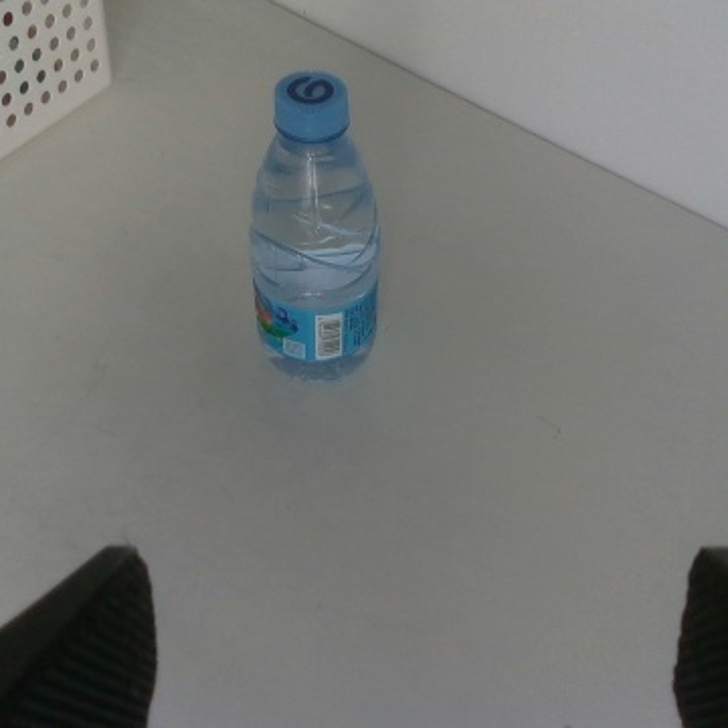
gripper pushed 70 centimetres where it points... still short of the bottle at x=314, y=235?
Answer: nope
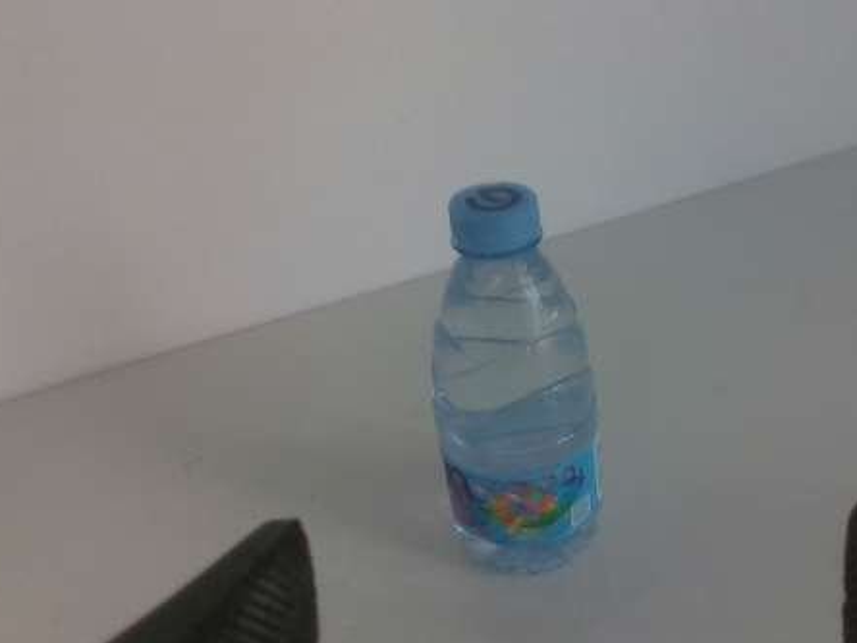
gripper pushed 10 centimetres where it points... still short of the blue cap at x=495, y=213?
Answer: yep
